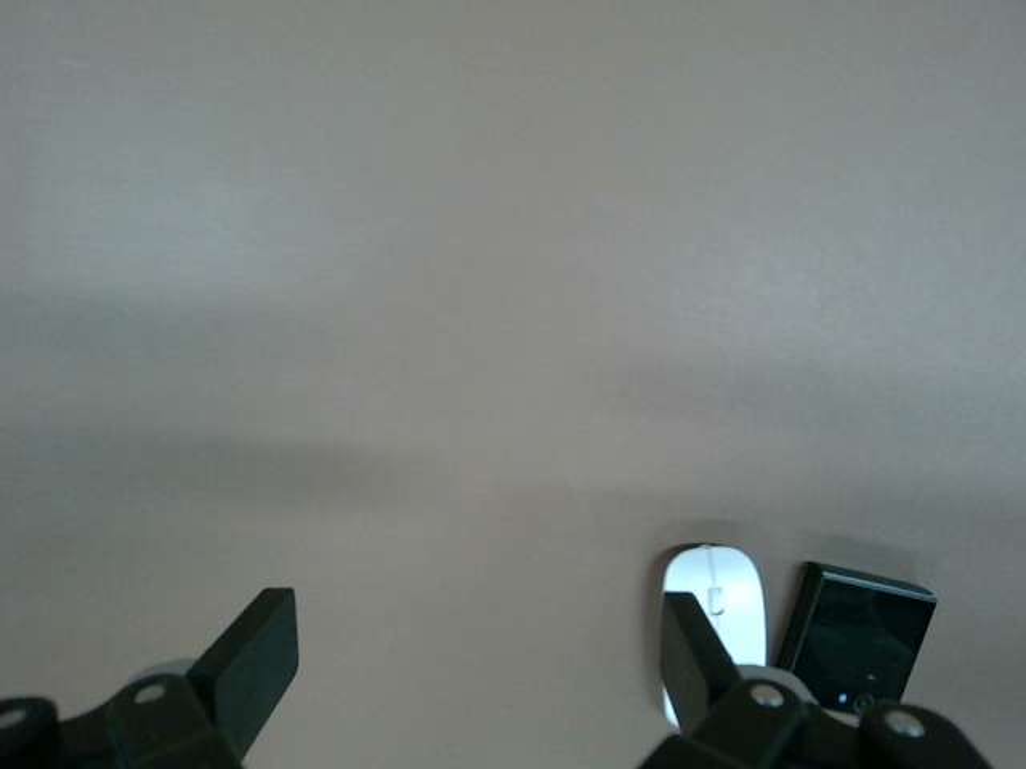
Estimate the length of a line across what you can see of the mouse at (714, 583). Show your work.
Real span ≈ 6.4 cm
Edges: (682, 551), (765, 634)
Span in pixels = √((765 - 682)² + (634 - 551)²) = 117 px
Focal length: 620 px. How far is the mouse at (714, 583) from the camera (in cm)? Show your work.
Depth = focal length · real span / span in pixels = 620 · 6.4 / 117 = 33.9 cm
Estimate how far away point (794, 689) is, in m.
0.107
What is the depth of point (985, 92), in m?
0.331
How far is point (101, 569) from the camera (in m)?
0.350
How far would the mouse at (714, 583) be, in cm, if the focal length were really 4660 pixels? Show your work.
Depth = focal length · real span / span in pixels = 4660 · 6.4 / 117 = 254.9 cm
